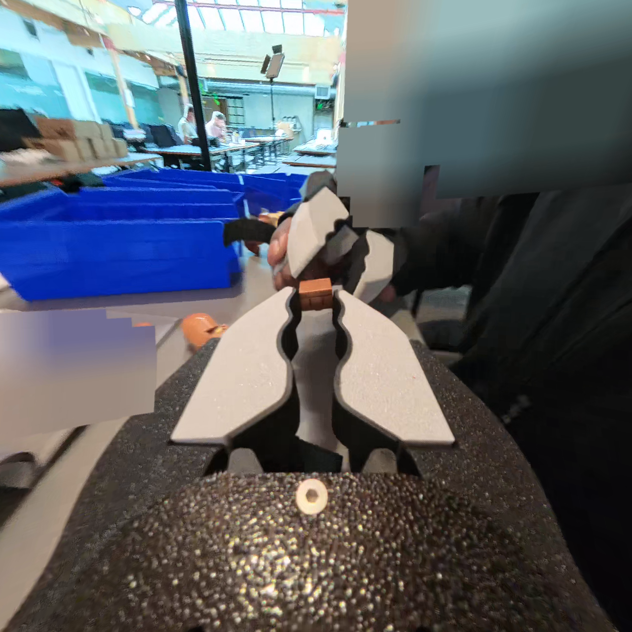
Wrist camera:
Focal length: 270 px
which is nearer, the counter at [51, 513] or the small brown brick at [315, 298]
small brown brick
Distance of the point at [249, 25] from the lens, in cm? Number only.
480.5
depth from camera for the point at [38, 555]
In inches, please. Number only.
5.9
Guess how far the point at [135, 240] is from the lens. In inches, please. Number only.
13.0
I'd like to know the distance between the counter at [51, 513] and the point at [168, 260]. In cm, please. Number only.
27.6
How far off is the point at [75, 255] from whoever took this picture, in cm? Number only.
32.6
